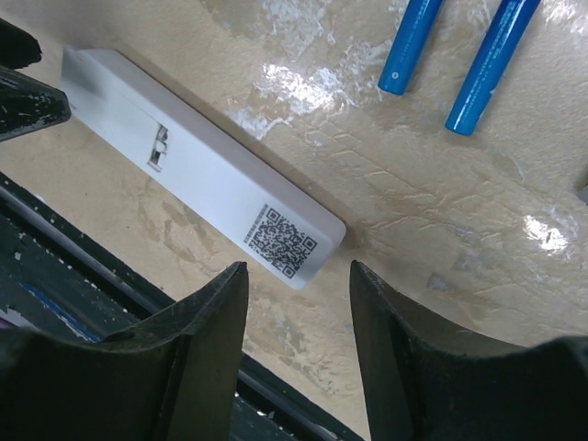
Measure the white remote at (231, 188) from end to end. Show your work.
True size ≈ 15.4 cm
Edges: (64, 61), (325, 260)
Size in the image = √((325 - 64)² + (260 - 61)²) = 328 px
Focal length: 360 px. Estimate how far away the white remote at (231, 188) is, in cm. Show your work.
Depth = focal length × true size / size in the image = 360 × 15.4 / 328 = 16.9 cm
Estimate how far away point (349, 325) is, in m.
0.190
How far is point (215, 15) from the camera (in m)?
0.151
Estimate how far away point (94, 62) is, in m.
0.162
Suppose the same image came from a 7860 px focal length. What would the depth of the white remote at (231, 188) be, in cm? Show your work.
Depth = focal length × true size / size in the image = 7860 × 15.4 / 328 = 369.0 cm
